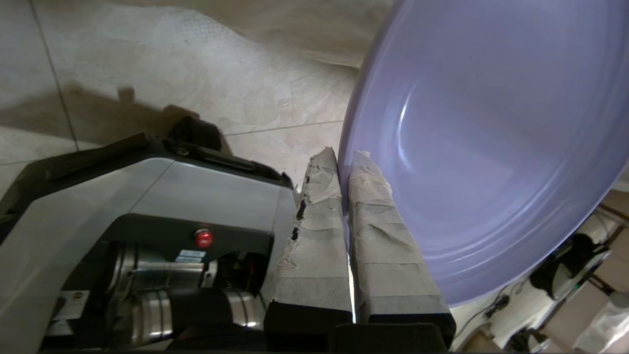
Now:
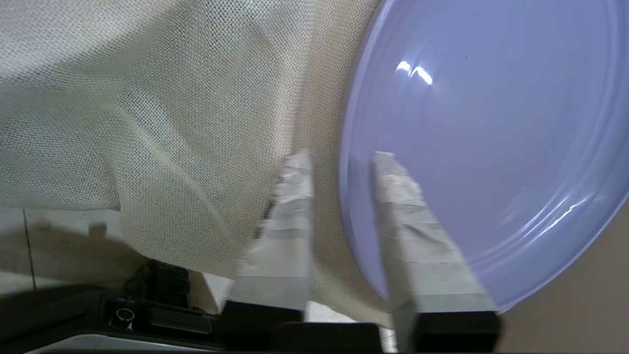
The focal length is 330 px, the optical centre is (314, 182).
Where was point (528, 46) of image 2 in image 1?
out of view
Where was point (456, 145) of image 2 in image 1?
out of view
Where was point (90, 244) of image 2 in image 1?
[121, 109]
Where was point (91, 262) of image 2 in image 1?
[125, 127]
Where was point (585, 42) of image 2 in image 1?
out of view
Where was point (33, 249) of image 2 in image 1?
[70, 113]
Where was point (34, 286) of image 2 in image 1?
[77, 150]
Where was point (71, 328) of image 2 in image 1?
[142, 154]
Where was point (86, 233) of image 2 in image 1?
[115, 97]
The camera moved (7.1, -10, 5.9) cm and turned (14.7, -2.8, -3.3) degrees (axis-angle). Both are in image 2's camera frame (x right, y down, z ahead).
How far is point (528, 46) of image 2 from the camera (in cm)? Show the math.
In image 1: out of view, so can't triangulate
Depth ≈ 15.7 cm
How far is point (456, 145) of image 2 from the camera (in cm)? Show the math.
In image 1: out of view, so can't triangulate
Depth ≈ 16.5 cm
